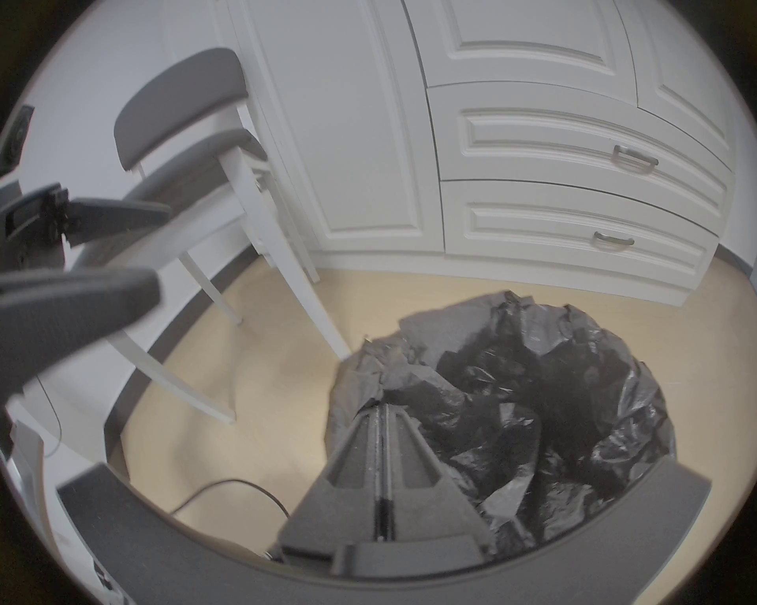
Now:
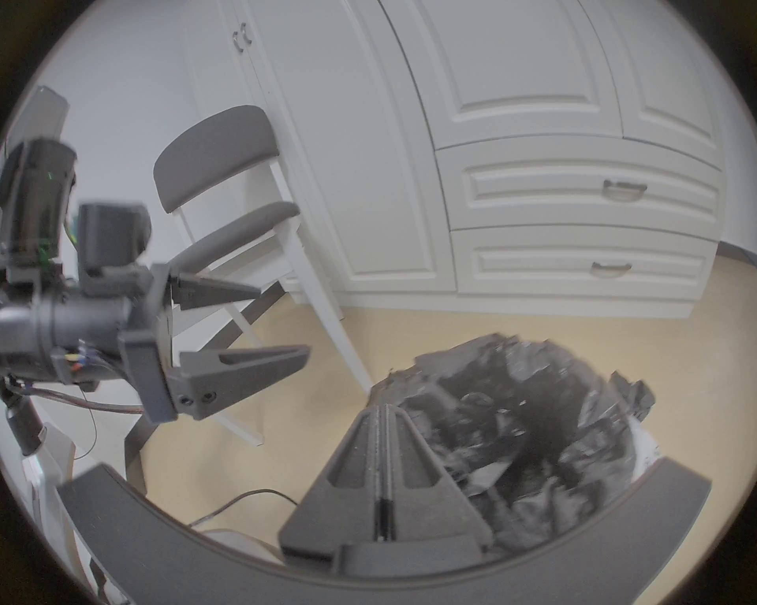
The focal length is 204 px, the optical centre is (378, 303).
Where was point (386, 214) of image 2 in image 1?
[367, 160]
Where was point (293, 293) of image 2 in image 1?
[266, 255]
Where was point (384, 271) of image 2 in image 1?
[363, 228]
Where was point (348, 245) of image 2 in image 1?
[323, 197]
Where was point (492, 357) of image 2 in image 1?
[500, 322]
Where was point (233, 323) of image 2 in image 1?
[203, 292]
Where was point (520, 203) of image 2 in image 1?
[522, 155]
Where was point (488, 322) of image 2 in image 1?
[477, 287]
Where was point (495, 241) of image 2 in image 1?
[491, 196]
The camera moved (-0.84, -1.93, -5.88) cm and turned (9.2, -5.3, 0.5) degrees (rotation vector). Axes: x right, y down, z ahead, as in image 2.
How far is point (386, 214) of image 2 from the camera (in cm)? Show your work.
Same point in image 1: (367, 160)
Lens distortion: too large to triangulate
Estimated depth ≈ 50.2 cm
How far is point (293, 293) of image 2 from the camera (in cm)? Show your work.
Same point in image 1: (266, 255)
Lens distortion: too large to triangulate
Estimated depth ≈ 97.1 cm
